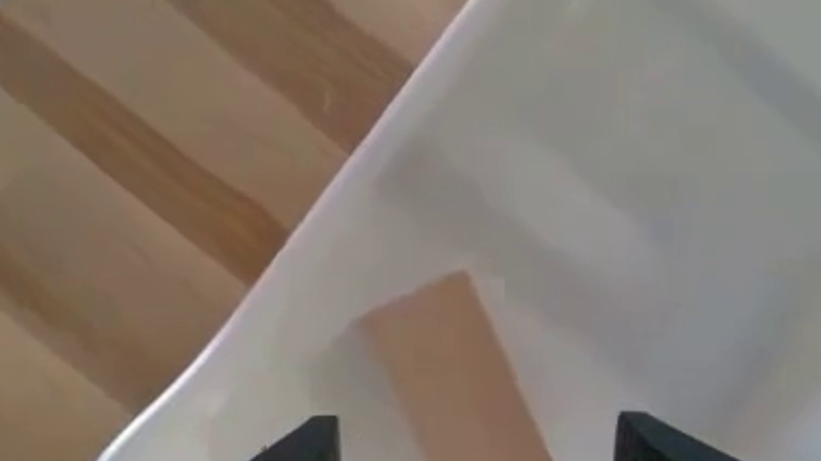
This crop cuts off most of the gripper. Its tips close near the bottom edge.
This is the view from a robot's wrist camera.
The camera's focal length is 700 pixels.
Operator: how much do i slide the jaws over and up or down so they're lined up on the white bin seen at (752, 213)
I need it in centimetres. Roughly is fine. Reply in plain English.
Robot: Needs 9 centimetres right and 1 centimetre up to point at the white bin seen at (752, 213).
